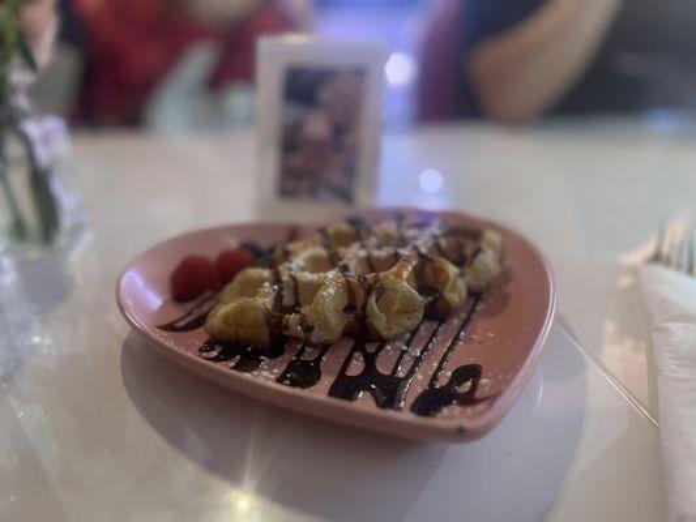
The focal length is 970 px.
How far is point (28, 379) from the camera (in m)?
0.438
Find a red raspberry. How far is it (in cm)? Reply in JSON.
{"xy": [192, 278], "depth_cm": 47.9}
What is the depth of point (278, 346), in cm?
43.1
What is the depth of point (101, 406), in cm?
41.8
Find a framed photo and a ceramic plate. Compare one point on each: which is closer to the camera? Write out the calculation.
Framed photo: pixel (319, 120), depth ≈ 61.2 cm
Ceramic plate: pixel (363, 373), depth ≈ 41.6 cm
Comparison: 41.6 < 61.2
Answer: ceramic plate
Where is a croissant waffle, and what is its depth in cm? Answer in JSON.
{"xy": [357, 282], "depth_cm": 43.9}
